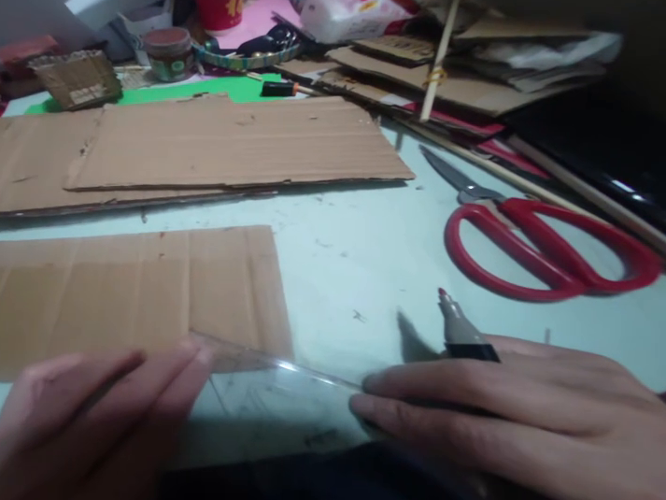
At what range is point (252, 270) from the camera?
0.19 meters

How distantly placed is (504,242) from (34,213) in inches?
12.73

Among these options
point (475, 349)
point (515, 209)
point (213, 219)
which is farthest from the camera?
point (515, 209)

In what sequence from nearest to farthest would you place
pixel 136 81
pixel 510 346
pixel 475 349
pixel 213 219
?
pixel 475 349
pixel 510 346
pixel 213 219
pixel 136 81

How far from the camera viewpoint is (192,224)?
0.20 meters

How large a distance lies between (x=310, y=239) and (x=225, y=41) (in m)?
0.38

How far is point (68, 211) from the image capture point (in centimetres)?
16.4

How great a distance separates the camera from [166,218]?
20.0 centimetres

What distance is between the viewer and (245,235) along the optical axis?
198mm

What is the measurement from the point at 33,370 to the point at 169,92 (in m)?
0.39

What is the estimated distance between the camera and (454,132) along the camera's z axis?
0.27 meters

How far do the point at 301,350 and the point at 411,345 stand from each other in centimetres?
5.7

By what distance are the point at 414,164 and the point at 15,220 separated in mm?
343

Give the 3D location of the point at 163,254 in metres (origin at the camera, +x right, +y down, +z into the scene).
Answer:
(-0.110, 0.007, 0.176)

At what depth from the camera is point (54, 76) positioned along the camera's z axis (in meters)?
0.20

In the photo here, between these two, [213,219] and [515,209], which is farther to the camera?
[515,209]

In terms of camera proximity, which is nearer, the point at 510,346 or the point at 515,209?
the point at 510,346

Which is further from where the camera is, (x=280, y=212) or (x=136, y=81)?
(x=136, y=81)

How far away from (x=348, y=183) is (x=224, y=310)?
15.1 cm

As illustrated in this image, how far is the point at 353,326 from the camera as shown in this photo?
18.7 cm

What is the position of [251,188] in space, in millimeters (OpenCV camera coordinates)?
(-57, -60, 211)

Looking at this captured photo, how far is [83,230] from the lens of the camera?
17.7 cm

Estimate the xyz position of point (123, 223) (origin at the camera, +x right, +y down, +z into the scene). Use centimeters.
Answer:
(-15.7, -2.5, 18.9)
